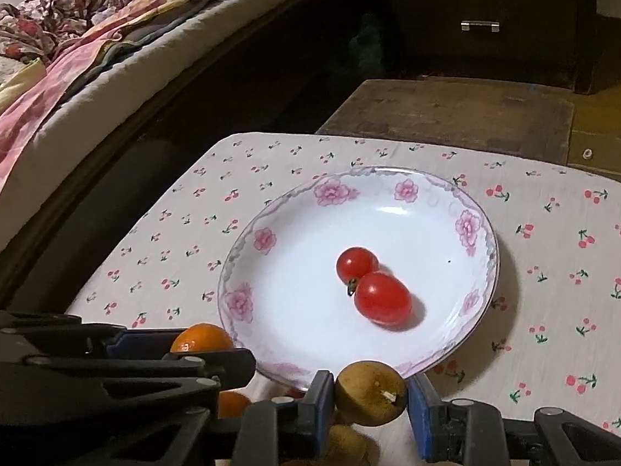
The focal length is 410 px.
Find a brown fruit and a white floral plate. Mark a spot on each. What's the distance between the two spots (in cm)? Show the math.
Brown fruit: at (369, 390), depth: about 13.9 cm
White floral plate: at (283, 303), depth: about 28.3 cm
Difference in the image plane: about 6.4 cm
Depth difference = 28.3 - 13.9 = 14.4 cm
Distance = sqrt(difference in the image plane^2 + depth difference^2) = sqrt(6.4^2 + 14.4^2) = 15.8 cm
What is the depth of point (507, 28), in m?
0.79
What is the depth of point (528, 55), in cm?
82.2
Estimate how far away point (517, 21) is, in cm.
76.0
